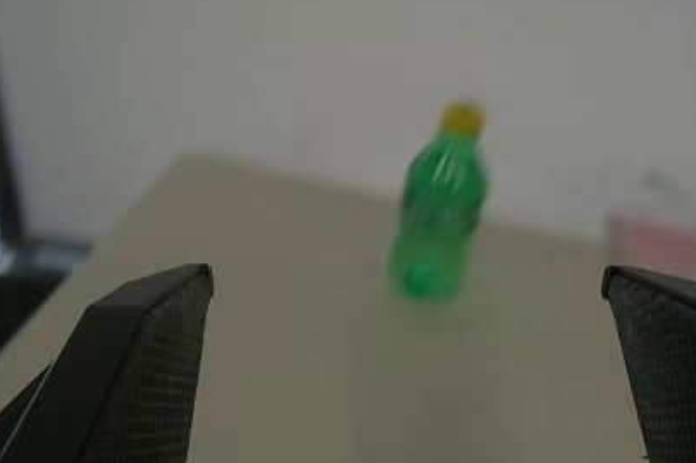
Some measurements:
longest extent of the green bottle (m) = 0.163
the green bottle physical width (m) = 0.061
